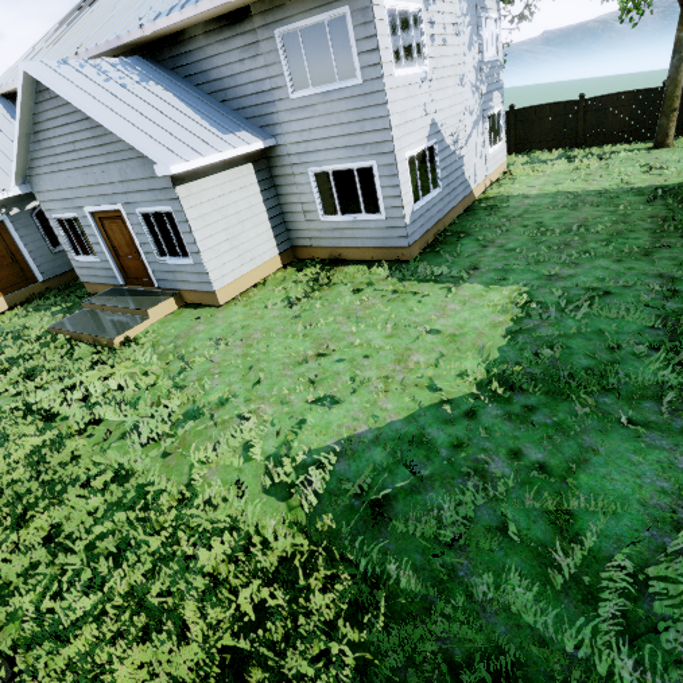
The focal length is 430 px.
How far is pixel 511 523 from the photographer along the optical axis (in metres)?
4.32

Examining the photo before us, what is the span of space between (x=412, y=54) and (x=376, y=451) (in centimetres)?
925

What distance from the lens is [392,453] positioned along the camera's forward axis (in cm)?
542

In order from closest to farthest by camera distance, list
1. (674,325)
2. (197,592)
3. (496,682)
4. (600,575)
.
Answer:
1. (496,682)
2. (600,575)
3. (197,592)
4. (674,325)

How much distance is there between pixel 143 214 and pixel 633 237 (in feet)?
37.5

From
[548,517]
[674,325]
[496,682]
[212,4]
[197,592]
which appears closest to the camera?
[496,682]

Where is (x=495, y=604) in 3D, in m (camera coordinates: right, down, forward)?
(1.33, 2.23, 3.73)

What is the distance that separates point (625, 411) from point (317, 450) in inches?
154

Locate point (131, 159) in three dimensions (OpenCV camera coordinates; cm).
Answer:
(-458, -403, 966)

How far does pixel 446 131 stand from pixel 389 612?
38.0 feet

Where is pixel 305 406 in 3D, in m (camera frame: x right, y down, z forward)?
(-0.52, 0.96, 6.67)

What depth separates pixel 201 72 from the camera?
11.0m

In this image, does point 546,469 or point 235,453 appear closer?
point 546,469

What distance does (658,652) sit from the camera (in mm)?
3044

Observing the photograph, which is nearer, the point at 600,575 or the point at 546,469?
the point at 600,575

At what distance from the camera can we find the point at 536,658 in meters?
3.54

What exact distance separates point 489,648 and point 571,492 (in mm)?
1723

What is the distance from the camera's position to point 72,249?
1322cm

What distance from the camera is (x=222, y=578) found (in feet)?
16.1

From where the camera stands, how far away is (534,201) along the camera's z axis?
510 inches

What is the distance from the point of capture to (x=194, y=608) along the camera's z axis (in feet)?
15.0

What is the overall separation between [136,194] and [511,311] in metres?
8.70

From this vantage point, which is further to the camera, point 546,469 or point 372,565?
point 546,469
